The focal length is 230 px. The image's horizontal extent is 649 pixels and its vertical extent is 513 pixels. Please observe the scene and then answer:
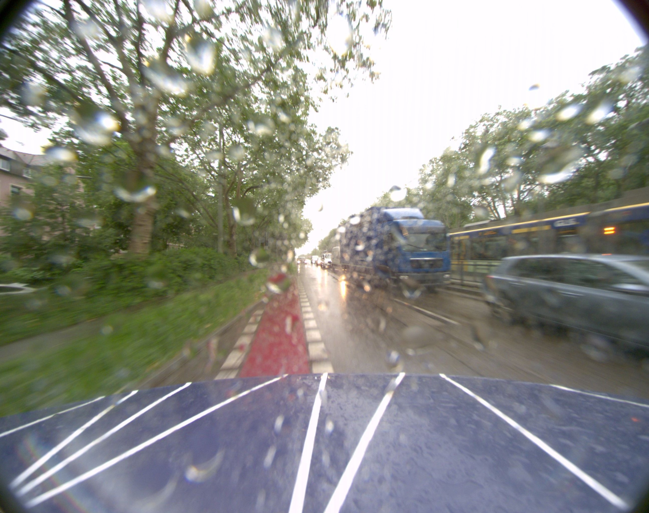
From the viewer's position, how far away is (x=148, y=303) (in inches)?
298

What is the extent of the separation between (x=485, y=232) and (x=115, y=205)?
101ft

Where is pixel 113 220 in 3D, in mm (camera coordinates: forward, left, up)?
(23188, 21558, 3894)

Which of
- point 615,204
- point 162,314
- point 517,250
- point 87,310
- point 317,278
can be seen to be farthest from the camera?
point 317,278

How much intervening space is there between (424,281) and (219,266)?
41.9 feet

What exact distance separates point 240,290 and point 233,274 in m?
10.6

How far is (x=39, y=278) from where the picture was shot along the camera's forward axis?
2056 centimetres

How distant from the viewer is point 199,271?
12.1 metres

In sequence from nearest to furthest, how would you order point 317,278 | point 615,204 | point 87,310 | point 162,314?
1. point 162,314
2. point 87,310
3. point 615,204
4. point 317,278

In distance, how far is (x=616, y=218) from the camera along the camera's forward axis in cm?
722

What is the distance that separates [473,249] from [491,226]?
1.74 metres

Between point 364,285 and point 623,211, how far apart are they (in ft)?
31.8

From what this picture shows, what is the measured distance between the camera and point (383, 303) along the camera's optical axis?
7841 mm

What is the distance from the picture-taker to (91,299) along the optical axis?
264 inches

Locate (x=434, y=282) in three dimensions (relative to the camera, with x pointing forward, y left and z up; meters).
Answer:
(8.70, -4.15, -0.88)

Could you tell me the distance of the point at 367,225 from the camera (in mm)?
11280

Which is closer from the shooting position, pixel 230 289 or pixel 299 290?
pixel 230 289

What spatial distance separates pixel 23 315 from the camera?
15.7 ft

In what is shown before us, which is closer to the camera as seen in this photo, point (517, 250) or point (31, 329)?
point (31, 329)

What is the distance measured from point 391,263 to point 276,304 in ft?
15.6

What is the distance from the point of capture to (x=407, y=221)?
10913 mm

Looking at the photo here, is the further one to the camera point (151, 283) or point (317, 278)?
point (317, 278)

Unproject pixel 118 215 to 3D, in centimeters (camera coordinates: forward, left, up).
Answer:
(2275, 2071, 437)
